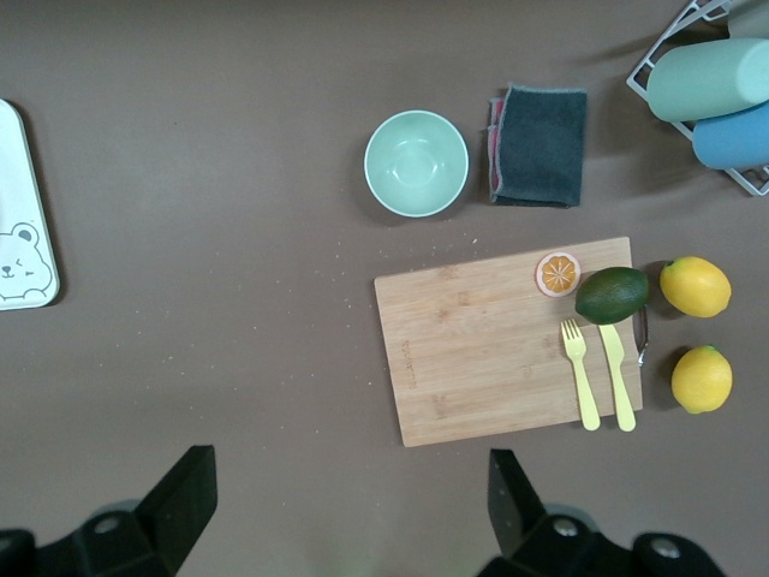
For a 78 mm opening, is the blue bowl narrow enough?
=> no
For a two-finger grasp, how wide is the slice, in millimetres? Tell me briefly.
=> It's about 55 mm across.
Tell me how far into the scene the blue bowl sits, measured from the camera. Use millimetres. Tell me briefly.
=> It's 572 mm away.
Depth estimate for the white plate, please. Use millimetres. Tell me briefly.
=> Roughly 614 mm.
